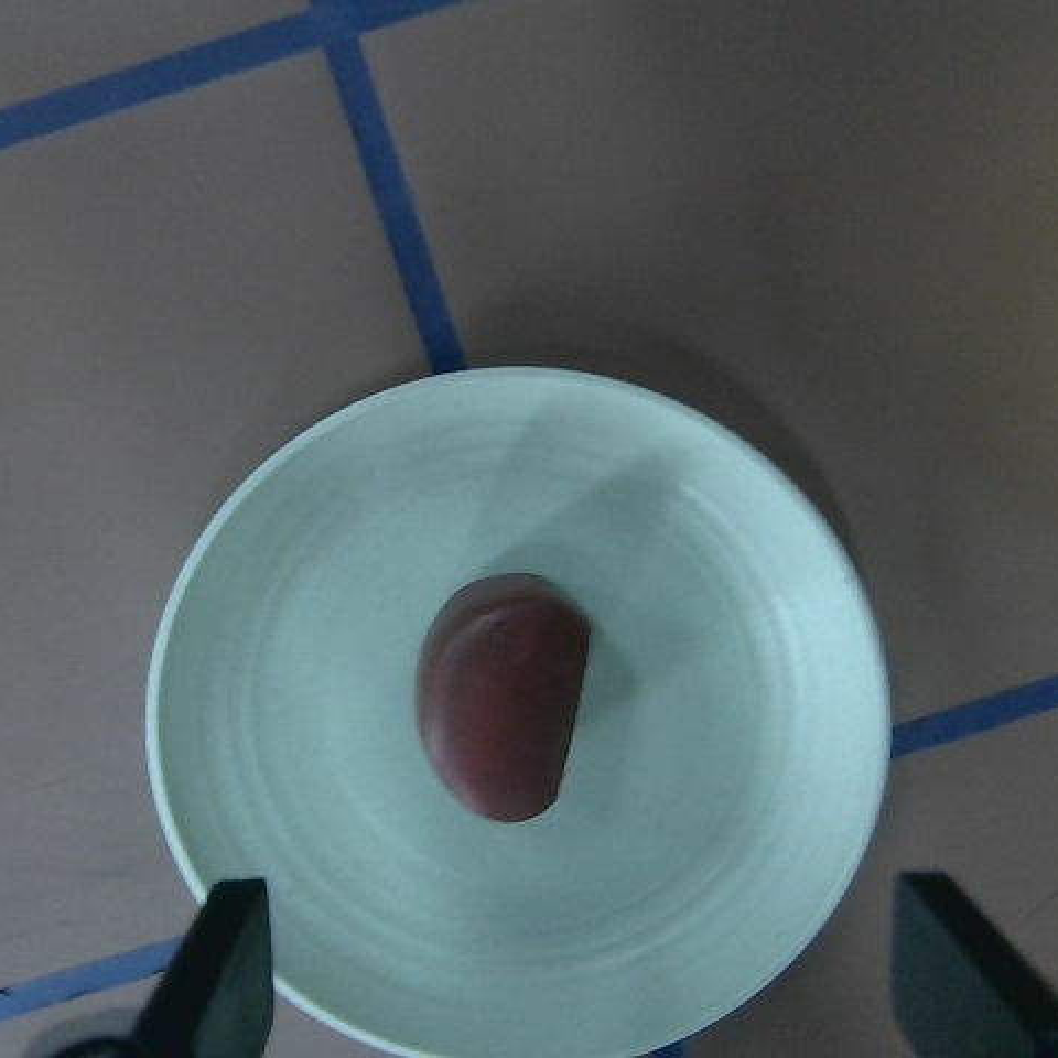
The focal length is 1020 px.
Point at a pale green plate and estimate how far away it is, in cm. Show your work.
Pixel: (600, 926)
Edges: (148, 713), (887, 713)
Span in pixels = 887 - 148 = 739 px
Actual span ~ 20.1 cm
Distance = focal length * actual span / span in pixels = 1020 * 20.1 / 739 = 27.7 cm
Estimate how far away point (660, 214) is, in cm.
28.1
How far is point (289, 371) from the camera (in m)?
0.285
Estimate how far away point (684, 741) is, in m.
0.301
